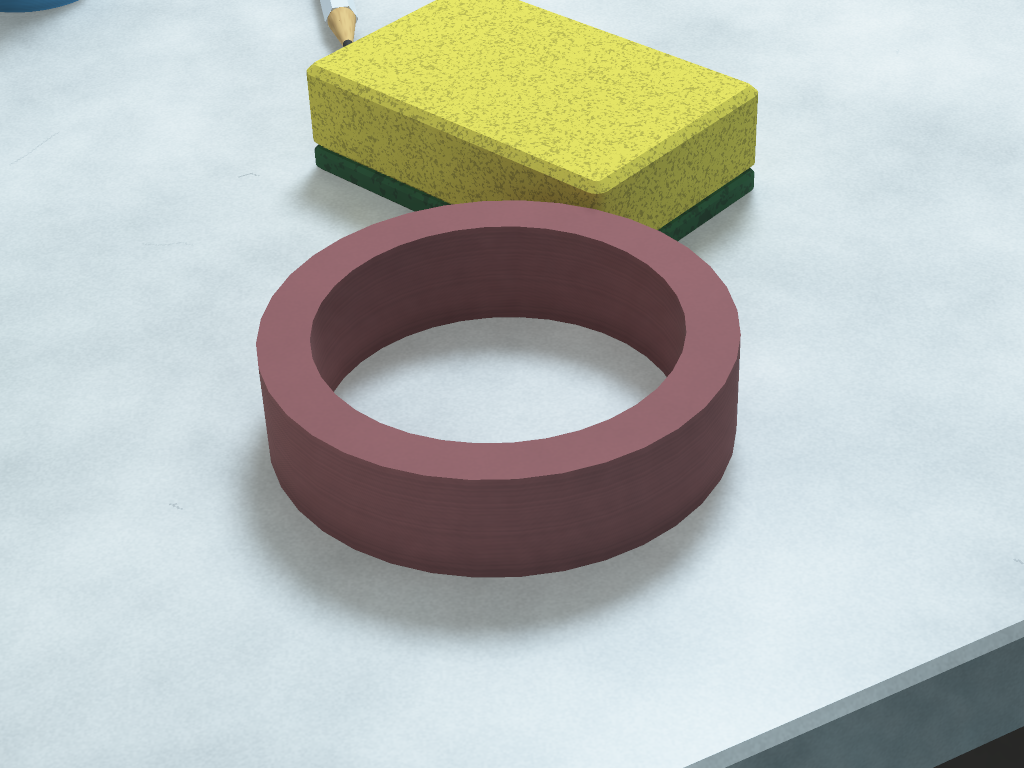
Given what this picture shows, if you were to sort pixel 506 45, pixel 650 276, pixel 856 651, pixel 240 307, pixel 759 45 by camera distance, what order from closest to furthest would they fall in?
1. pixel 856 651
2. pixel 650 276
3. pixel 240 307
4. pixel 506 45
5. pixel 759 45

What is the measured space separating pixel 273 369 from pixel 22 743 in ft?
0.29

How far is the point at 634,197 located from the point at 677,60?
52mm

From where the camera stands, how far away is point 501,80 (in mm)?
478

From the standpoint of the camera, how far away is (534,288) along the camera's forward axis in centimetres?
44.4

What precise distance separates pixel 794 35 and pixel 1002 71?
58 millimetres

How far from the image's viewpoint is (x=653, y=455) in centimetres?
37.5

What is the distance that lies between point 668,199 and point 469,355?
0.204 ft

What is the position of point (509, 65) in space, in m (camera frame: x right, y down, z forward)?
(-0.001, -0.077, 0.484)

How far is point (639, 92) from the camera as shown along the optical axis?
1.546 feet

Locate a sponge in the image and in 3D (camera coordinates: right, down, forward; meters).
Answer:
(532, 117), at (0.005, -0.062, 0.463)

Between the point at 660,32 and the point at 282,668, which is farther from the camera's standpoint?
the point at 660,32

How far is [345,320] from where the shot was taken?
42.6cm

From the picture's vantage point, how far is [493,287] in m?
0.45

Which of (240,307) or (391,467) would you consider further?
(240,307)

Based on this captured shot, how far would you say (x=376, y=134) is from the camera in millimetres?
481

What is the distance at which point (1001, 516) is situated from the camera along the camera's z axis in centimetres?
39.0

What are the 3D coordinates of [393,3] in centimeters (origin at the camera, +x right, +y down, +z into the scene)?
(-3.4, -11.0, 57.9)
